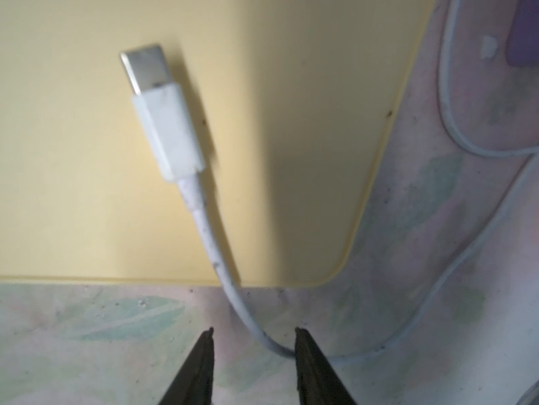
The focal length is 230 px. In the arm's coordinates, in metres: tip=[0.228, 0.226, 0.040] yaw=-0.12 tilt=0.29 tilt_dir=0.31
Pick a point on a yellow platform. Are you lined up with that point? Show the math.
Yellow platform: pixel (62, 158)
Where the gripper would land: (236, 293)
Gap right in the image: about -0.052 m
Gap up in the image: about 0.071 m
Image right, in the arm's axes = (cos(yaw), sin(yaw)) = (cos(-0.12), sin(-0.12)) = (0.993, -0.120)
Image up, in the arm's axes = (-sin(yaw), cos(yaw)) = (0.120, 0.993)
Move = gap right * image right + gap up * image up = -0.052 * (0.993, -0.120) + 0.071 * (0.120, 0.993) = (-0.043, 0.077) m
Goal = tip + move = (0.228, 0.226) + (-0.043, 0.077) = (0.185, 0.303) m
Distance to move = sqrt((-0.043)^2 + 0.077^2) = 0.088 m
Lined up (within 0.02 m)? 0.088 >= 0.02, so no
